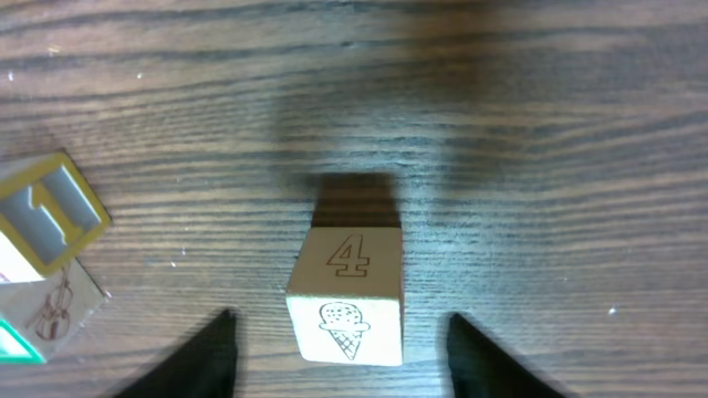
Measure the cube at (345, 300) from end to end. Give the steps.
Real size: about 4.0 cm
Opposite edges: (345, 228), (345, 363)
Size in the image = 363 - 228 = 135 px
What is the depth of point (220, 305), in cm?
14.7
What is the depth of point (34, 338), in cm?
12.6
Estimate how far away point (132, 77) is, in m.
0.099
